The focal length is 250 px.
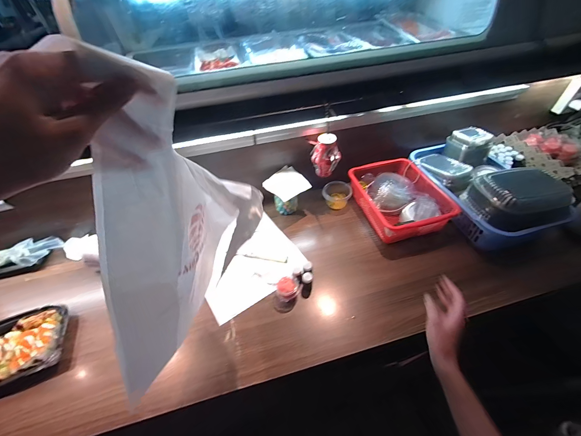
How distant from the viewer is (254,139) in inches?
30.74

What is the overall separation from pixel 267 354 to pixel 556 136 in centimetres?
150.4

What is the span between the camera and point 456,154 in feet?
3.13

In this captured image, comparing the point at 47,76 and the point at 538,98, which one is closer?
the point at 47,76

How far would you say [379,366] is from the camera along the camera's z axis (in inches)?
42.60

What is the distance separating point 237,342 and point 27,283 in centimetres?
73.9

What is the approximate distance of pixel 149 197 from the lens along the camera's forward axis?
0.25m

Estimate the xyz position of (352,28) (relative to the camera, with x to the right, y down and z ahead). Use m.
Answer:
(0.244, -0.742, 0.979)

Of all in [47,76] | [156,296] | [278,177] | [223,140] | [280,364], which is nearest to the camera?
[47,76]

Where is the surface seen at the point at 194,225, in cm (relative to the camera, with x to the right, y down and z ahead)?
(-14.1, 1.1, 36.8)

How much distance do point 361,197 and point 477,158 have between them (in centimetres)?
49.6

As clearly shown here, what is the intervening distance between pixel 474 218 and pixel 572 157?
0.73 metres

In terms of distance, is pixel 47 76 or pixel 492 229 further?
pixel 492 229

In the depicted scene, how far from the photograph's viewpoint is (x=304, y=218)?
922mm

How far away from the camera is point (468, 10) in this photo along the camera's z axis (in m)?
0.74

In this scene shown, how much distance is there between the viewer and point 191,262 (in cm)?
38.1

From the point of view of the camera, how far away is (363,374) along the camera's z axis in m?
1.10

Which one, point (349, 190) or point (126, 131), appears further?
point (349, 190)

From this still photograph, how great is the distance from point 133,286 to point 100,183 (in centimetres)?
13.6

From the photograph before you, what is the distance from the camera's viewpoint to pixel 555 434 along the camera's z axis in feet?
3.11

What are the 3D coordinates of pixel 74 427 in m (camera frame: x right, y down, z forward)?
(-0.475, 0.462, 0.549)

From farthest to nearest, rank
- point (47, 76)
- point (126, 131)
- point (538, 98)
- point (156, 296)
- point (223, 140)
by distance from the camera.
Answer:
point (538, 98) > point (223, 140) > point (156, 296) > point (126, 131) > point (47, 76)

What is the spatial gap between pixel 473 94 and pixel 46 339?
164.3 centimetres
